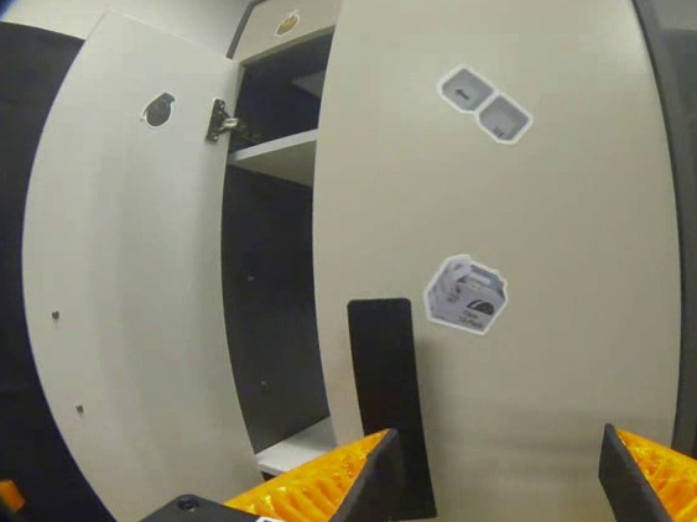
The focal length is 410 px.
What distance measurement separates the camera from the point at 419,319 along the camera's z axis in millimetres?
270

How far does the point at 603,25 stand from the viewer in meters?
0.225

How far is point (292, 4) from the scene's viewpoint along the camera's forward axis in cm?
44.3

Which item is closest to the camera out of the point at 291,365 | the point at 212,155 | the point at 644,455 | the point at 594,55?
the point at 644,455

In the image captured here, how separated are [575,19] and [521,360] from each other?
12.77 inches

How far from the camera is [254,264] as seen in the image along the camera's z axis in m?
0.529

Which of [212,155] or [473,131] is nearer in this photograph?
[473,131]

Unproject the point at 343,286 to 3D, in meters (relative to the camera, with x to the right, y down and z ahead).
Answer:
(-0.004, 0.021, 0.295)

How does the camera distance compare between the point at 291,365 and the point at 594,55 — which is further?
the point at 291,365

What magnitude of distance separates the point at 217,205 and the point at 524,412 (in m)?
0.422

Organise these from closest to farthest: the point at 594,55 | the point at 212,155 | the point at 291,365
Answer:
the point at 594,55
the point at 212,155
the point at 291,365

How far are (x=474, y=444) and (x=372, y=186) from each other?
0.766 feet

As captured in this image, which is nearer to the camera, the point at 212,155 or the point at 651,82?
the point at 651,82

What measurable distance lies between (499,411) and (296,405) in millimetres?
387

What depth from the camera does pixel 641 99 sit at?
0.696ft

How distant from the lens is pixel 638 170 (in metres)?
0.214

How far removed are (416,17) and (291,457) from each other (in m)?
0.587

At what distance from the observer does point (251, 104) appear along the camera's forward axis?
19.80 inches

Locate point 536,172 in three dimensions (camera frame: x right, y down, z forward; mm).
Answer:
(126, -72, 244)

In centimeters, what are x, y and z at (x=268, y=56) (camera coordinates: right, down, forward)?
(-13.5, -30.0, 46.2)

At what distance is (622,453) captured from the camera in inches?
3.77

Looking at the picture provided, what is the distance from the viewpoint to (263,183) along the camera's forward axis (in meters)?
0.545

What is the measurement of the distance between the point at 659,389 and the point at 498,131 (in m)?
0.249
